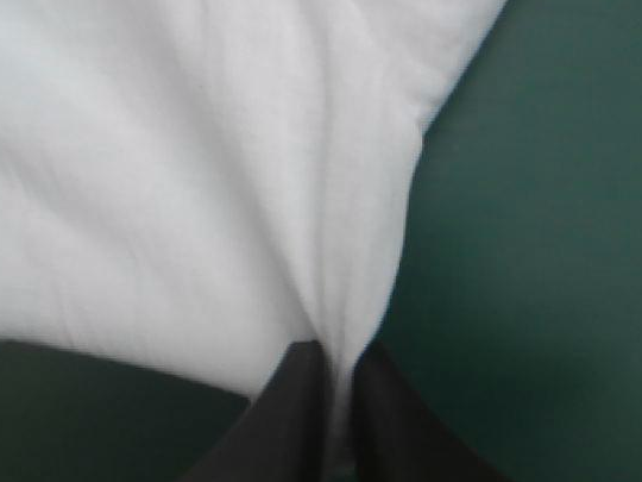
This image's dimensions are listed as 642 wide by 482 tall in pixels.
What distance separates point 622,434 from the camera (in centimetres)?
14.7

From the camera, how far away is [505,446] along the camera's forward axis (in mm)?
150

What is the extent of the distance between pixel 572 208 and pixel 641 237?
18mm

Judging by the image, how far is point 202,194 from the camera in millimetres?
149

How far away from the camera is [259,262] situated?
14.4cm

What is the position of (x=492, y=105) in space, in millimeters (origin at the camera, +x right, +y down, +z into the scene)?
(45, -35, 153)

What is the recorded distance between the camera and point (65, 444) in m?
0.165

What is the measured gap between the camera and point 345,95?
140 millimetres

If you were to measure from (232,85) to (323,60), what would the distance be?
0.076 feet

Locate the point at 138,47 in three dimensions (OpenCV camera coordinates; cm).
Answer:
(-4.7, -5.0, 15.3)

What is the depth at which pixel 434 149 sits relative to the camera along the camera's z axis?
0.508 feet

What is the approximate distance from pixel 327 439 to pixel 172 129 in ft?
0.281

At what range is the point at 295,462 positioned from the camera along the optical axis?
78 millimetres

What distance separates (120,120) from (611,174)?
12.7 centimetres

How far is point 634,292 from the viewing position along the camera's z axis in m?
0.147

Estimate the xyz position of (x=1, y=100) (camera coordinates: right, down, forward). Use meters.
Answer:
(-0.085, -0.037, 0.157)

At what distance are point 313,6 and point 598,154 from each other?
8.1 cm

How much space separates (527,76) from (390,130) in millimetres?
42
